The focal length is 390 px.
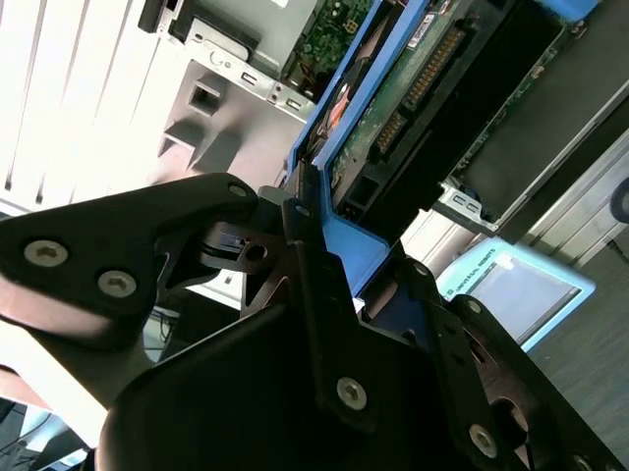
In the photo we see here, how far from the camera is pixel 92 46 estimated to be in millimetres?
428

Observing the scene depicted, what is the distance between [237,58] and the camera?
0.28m

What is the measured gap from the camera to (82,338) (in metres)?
0.06

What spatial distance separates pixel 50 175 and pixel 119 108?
140 millimetres

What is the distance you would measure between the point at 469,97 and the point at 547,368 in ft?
7.33

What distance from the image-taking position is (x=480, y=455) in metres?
0.07

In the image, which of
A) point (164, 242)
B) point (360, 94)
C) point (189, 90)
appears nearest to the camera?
point (164, 242)

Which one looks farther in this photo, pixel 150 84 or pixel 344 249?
pixel 150 84

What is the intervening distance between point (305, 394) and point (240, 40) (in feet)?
0.90

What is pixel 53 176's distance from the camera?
0.51m

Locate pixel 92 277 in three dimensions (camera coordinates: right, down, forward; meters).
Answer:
(-0.038, 0.008, 0.066)

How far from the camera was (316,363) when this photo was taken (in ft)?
0.22

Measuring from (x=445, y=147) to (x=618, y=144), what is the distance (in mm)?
517

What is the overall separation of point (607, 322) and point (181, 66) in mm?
2062

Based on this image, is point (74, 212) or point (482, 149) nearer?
point (74, 212)

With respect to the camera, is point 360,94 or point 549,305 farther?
point 549,305

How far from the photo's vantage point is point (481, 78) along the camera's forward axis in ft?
0.36

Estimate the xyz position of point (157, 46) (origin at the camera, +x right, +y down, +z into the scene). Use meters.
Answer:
(-0.173, -0.208, 0.429)

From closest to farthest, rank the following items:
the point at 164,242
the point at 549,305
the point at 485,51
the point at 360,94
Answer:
the point at 164,242, the point at 485,51, the point at 360,94, the point at 549,305

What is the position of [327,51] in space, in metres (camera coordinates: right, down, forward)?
(0.016, -0.197, 0.419)

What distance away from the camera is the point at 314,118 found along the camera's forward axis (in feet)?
0.77

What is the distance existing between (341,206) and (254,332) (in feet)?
0.22

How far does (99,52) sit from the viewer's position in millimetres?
431
